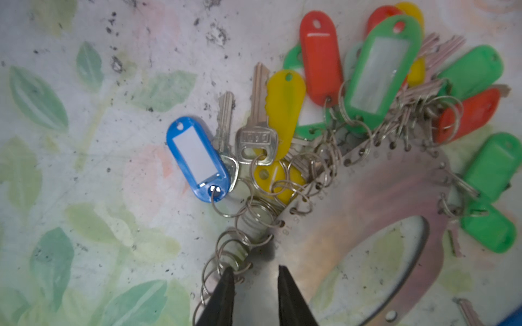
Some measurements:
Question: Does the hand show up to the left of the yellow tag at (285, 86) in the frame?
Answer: yes

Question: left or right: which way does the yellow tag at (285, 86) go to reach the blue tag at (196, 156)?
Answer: left

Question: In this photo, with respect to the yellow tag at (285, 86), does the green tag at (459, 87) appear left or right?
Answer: right

